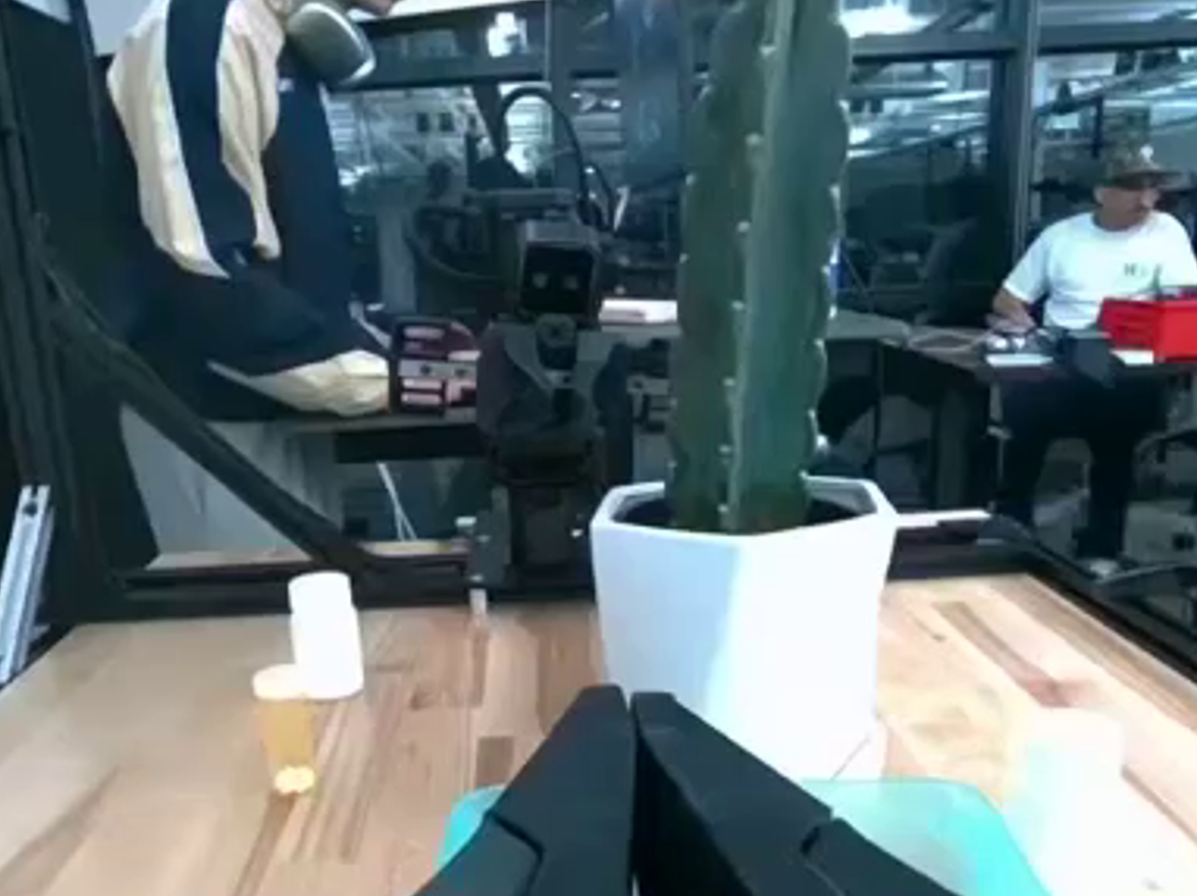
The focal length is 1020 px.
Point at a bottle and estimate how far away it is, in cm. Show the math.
Pixel: (314, 628)
Edges: (316, 573), (333, 697)
Apparent size = √((333 − 316)² + (697 − 573)²) = 125 px
True size ≈ 7.6 cm
Depth = focal length × true size / apparent size = 1020 × 7.6 / 125 = 62.0 cm
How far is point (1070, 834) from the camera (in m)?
0.383
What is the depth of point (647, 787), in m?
0.086
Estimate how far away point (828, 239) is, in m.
0.411
